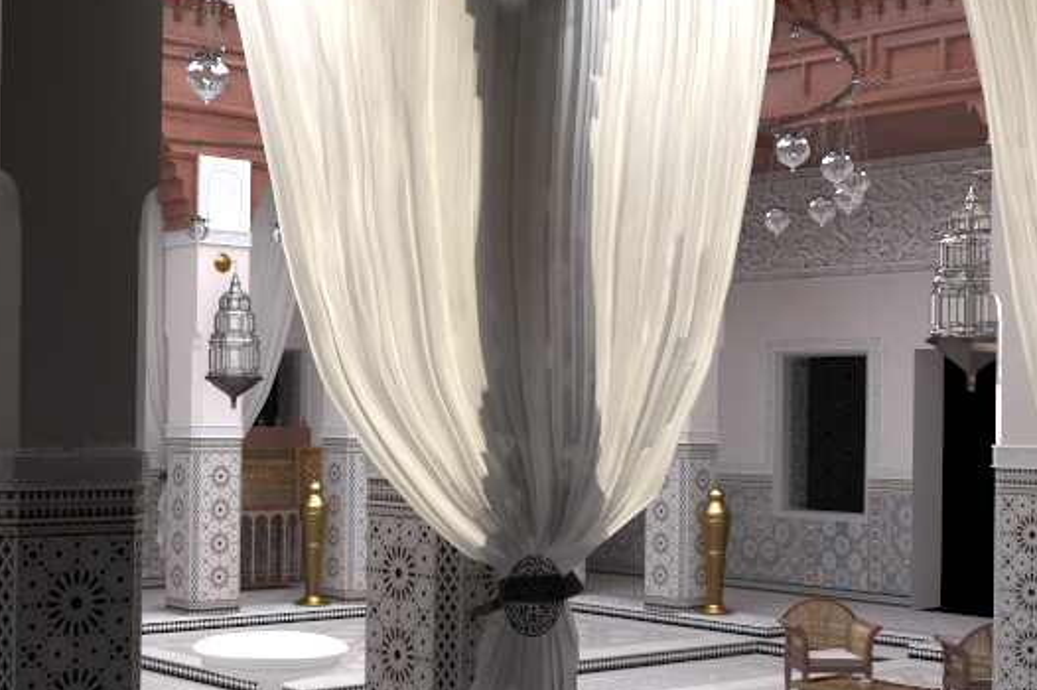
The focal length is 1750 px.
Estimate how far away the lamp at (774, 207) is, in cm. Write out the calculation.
Opposite edges: (792, 128), (771, 234)
Physical span ≈ 34.9 cm
Span in the image = √((792 − 771)² + (234 − 128)²) = 108 px
Depth = focal length × physical span / span in the image = 1750 × 34.9 / 108 = 565.5 cm
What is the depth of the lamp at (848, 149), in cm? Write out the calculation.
Opposite edges: (854, 82), (853, 213)
Physical span ≈ 37.1 cm
Span in the image = √((854 − 853)² + (213 − 82)²) = 131 px
Depth = focal length × physical span / span in the image = 1750 × 37.1 / 131 = 495.6 cm
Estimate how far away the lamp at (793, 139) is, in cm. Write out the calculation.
Opposite edges: (784, 16), (796, 168)
Physical span ≈ 35.9 cm
Span in the image = √((796 − 784)² + (168 − 16)²) = 152 px
Depth = focal length × physical span / span in the image = 1750 × 35.9 / 152 = 413.3 cm
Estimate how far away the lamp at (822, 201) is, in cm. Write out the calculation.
Opposite edges: (824, 114), (815, 223)
Physical span ≈ 33.1 cm
Span in the image = √((824 − 815)² + (223 − 114)²) = 109 px
Depth = focal length × physical span / span in the image = 1750 × 33.1 / 109 = 531.4 cm
